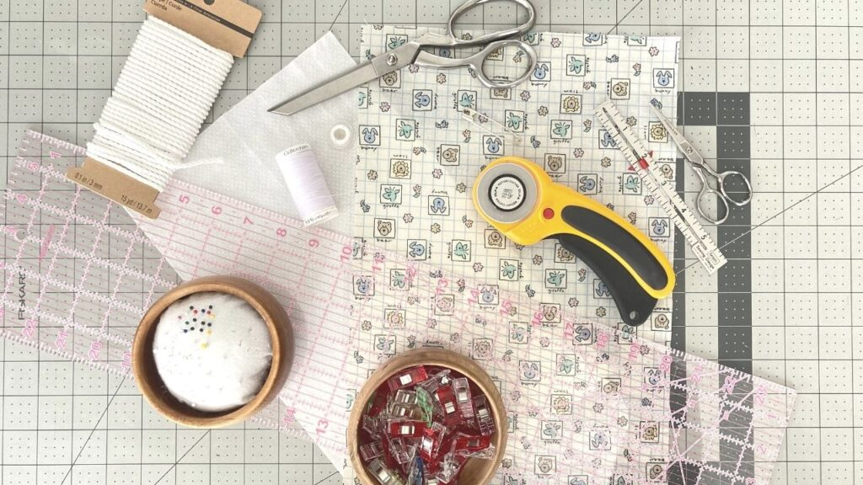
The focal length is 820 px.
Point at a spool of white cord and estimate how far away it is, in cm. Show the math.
Pixel: (158, 103)
Opposite edges: (123, 172), (192, 35)
Size in the image = sqrt((192 - 123)^2 + (172 - 35)^2) = 153 px
Physical size ≈ 11.4 cm
Distance = focal length * physical size / size in the image = 820 * 11.4 / 153 = 61.1 cm
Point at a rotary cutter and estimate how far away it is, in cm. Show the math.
Pixel: (576, 231)
Opposite edges: (482, 171), (671, 293)
Size in the image = sqrt((671 - 482)^2 + (293 - 171)^2) = 225 px
Physical size ≈ 16.3 cm
Distance = focal length * physical size / size in the image = 820 * 16.3 / 225 = 59.4 cm
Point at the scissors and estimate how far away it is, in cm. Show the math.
Pixel: (709, 176)
Opposite edges: (651, 104), (738, 206)
Size in the image = sqrt((738 - 651)^2 + (206 - 104)^2) = 134 px
Physical size ≈ 10.2 cm
Distance = focal length * physical size / size in the image = 820 * 10.2 / 134 = 62.4 cm
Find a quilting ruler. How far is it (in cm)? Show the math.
Pixel: (552, 349)
Opposite edges: (138, 219), (775, 457)
Size in the image = sqrt((775 - 138)^2 + (457 - 219)^2) = 680 px
Physical size ≈ 51.8 cm
Distance = focal length * physical size / size in the image = 820 * 51.8 / 680 = 62.5 cm
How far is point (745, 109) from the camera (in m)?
0.629
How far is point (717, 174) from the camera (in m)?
0.620
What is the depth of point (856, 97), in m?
0.633
